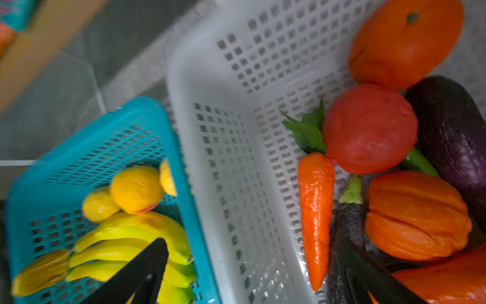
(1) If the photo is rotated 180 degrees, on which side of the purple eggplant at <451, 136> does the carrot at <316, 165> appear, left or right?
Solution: right
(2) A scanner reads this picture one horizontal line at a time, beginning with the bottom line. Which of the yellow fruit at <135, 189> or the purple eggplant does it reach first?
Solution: the yellow fruit
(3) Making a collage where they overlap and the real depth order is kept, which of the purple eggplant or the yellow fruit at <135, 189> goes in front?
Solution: the purple eggplant
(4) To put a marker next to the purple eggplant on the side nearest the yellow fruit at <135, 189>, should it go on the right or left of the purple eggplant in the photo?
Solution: left
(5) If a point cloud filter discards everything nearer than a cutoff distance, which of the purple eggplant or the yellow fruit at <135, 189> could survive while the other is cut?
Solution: the yellow fruit
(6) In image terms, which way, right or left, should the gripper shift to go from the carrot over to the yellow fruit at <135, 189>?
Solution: left
